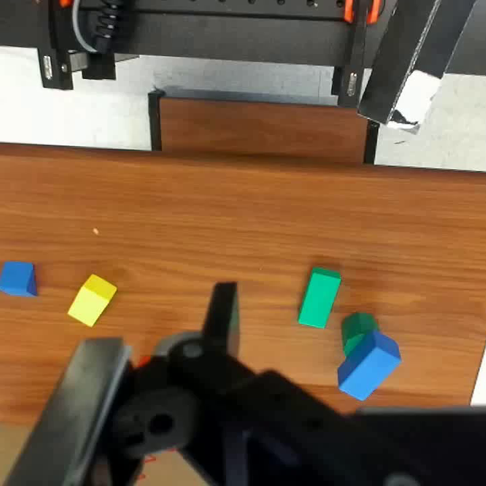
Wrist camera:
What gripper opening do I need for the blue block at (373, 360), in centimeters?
Approximately 3.9 cm.
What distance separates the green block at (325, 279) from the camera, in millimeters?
Approximately 486 mm.
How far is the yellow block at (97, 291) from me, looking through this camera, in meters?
Approximately 0.497 m.
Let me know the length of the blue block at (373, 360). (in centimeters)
Approximately 6.9 cm.
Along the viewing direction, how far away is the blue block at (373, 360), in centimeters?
Approximately 45.7 cm.
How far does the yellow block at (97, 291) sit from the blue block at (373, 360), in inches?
Approximately 11.0 in.
